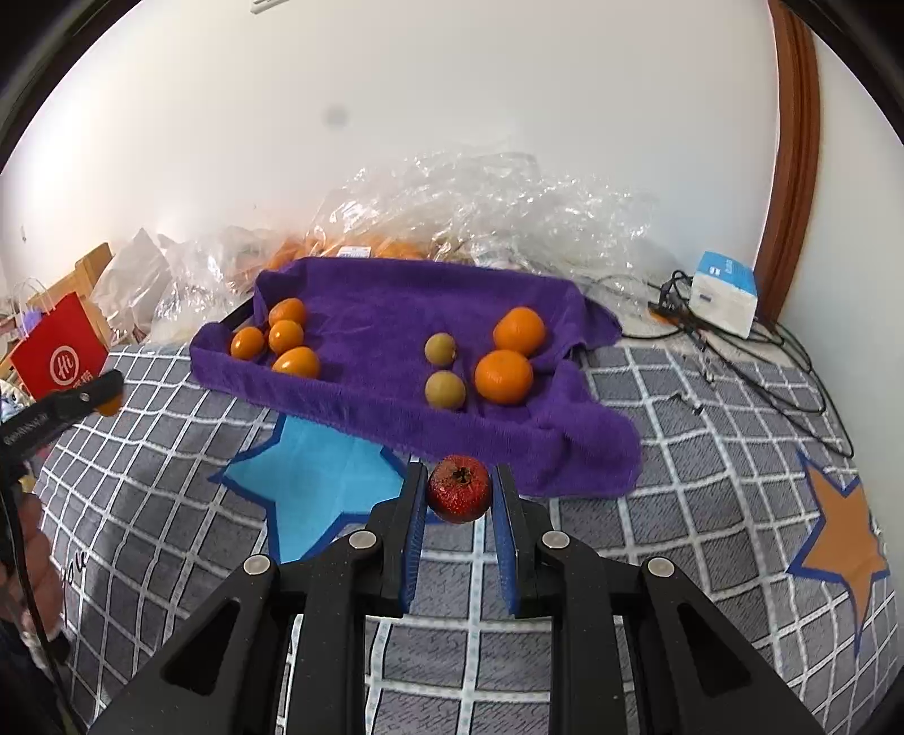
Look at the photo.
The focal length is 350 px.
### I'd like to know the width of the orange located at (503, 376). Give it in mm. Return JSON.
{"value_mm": 40}

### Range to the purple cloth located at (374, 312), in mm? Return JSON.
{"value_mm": 345}

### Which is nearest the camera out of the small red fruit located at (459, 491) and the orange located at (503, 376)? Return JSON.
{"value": "small red fruit"}

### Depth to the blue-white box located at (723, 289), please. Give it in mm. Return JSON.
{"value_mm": 311}

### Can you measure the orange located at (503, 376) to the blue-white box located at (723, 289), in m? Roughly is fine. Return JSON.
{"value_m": 0.31}

